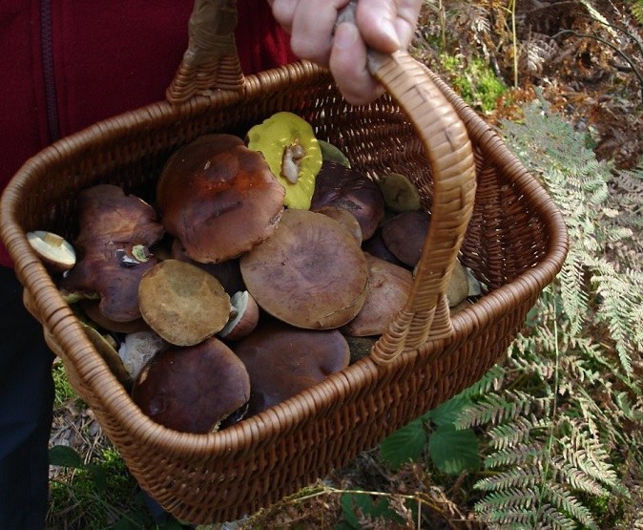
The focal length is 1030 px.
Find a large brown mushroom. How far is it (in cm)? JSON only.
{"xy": [113, 249], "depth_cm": 81.1}
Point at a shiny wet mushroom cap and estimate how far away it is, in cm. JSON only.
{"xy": [218, 198], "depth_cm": 82.6}
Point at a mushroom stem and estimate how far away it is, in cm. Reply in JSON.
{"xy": [292, 162], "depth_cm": 89.9}
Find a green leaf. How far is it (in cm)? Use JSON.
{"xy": [453, 450], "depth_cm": 102.8}
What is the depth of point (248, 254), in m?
0.831
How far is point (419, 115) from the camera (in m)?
0.671
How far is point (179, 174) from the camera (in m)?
0.849
